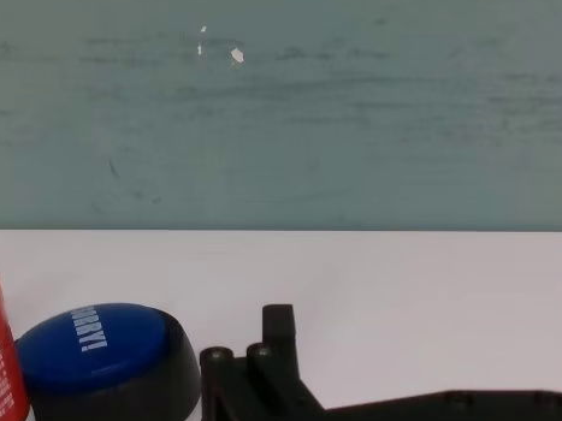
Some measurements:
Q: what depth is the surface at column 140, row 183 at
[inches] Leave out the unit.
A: 21.0
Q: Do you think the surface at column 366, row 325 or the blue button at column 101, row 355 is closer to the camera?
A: blue button at column 101, row 355
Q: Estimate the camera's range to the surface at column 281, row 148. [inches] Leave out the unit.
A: 19.6
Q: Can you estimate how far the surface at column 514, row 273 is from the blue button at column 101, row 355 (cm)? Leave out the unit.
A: 24.3
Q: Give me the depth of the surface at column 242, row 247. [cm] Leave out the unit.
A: 49.3
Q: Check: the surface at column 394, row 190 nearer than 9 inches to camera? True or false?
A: False
